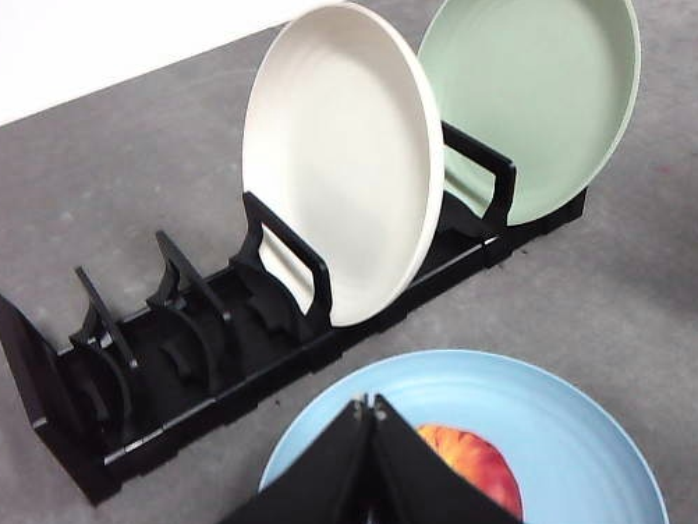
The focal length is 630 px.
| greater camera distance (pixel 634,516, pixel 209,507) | Pixel 209,507. |
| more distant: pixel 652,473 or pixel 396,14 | Pixel 396,14. |
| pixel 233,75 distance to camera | 75.2 centimeters. |
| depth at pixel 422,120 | 33.9 centimeters. |
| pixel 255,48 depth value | 80.5 centimeters. |
